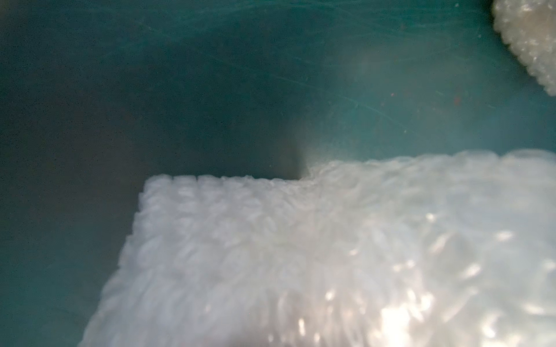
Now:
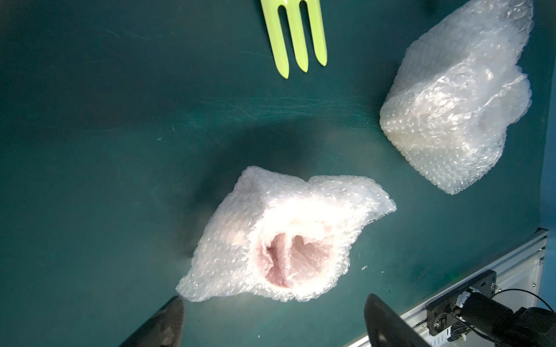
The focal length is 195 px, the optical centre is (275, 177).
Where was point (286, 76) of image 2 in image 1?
out of view
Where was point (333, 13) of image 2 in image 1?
out of view
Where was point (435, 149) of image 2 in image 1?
out of view
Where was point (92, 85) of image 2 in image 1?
out of view
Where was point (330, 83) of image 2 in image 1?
out of view
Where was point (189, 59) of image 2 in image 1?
out of view
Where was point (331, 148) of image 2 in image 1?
[369, 86]
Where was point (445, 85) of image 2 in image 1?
out of view
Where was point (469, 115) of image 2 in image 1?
out of view
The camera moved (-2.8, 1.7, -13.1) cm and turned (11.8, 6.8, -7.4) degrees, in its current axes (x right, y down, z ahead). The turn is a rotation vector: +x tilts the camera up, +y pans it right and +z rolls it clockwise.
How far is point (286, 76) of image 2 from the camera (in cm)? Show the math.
Same point in image 1: out of view, so can't triangulate
Depth ≈ 22.7 cm
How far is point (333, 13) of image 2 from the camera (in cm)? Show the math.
Same point in image 1: out of view, so can't triangulate
Depth ≈ 23.3 cm
